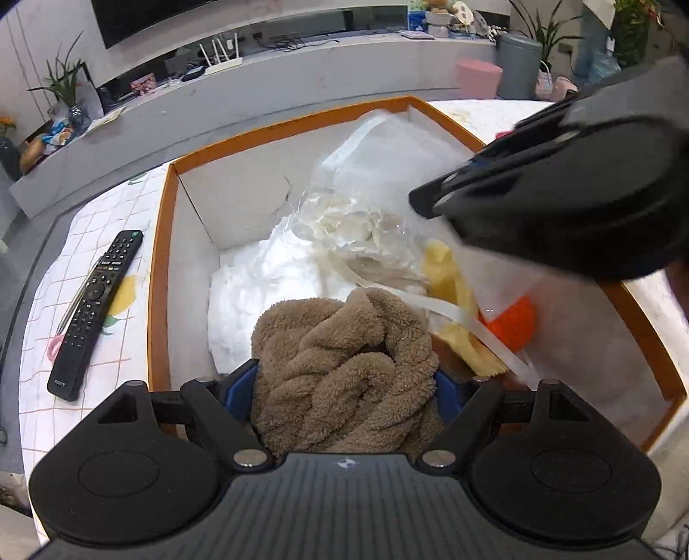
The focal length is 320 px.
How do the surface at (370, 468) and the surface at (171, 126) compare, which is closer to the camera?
The surface at (370, 468) is nearer the lens.
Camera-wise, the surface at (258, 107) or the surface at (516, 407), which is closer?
The surface at (516, 407).
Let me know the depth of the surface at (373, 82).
Somewhere near 1.39 m.
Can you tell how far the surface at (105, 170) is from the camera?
Roughly 1.35 m from the viewpoint.
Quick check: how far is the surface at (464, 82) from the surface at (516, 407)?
Best guess: 1.56 m.
